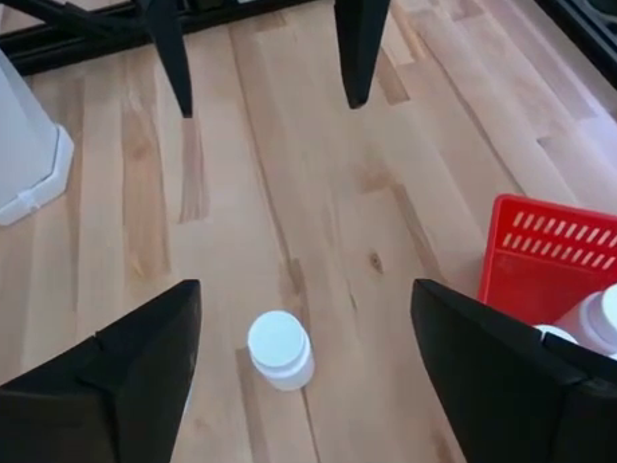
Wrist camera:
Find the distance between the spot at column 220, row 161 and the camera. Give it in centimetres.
43.5
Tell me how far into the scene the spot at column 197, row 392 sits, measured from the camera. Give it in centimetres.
32.6
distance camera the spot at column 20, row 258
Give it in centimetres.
39.6
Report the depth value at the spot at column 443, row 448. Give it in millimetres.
298
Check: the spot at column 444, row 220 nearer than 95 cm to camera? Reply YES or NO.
YES.
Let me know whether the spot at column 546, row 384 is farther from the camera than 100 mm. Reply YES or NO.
NO.
